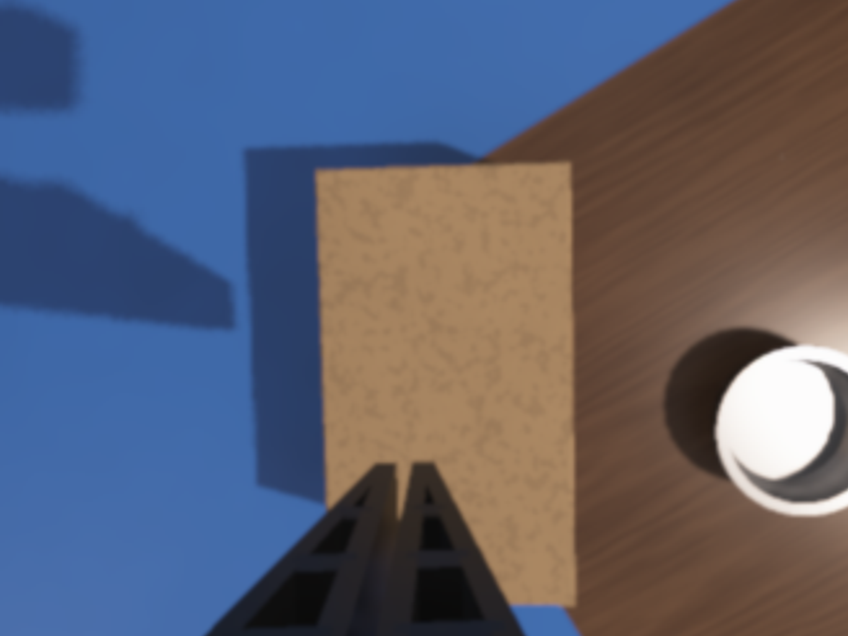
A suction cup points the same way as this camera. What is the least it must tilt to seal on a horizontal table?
approximately 10°
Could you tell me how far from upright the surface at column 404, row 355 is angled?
approximately 90°
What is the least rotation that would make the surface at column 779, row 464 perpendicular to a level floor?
approximately 89°
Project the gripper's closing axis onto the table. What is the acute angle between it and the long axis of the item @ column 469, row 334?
approximately 90°
